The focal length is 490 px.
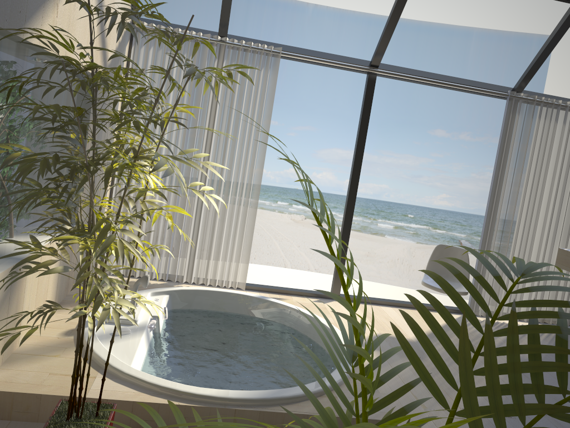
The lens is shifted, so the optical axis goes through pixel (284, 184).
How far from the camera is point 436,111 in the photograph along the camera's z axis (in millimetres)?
14455

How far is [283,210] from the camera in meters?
14.8

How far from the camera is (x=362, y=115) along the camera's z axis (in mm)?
4362

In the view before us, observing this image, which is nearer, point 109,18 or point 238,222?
point 109,18

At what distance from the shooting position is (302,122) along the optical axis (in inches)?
576

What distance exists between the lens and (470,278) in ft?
47.6

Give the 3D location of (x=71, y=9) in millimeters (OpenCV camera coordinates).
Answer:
(-1075, -879, 2482)

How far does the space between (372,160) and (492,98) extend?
384cm

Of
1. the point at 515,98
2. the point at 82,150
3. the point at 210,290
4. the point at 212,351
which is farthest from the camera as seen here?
the point at 515,98

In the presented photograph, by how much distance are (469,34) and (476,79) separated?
4.36 feet

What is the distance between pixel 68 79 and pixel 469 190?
1437 cm

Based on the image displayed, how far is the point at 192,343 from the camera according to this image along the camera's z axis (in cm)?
303

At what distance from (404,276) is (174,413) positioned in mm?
14730

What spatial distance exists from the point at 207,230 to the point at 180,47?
2.69 metres

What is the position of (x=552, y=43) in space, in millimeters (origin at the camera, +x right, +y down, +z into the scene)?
(2238, -1175, 4123)

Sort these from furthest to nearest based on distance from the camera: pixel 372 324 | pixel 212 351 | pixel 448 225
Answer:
pixel 448 225
pixel 212 351
pixel 372 324

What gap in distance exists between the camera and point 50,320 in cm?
279

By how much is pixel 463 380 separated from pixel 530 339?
0.43ft

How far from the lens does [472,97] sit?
46.9ft

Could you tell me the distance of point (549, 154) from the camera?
4507 mm

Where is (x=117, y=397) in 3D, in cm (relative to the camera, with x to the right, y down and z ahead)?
(-72, 91, 212)

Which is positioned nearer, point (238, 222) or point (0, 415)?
point (0, 415)

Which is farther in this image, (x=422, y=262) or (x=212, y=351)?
(x=422, y=262)
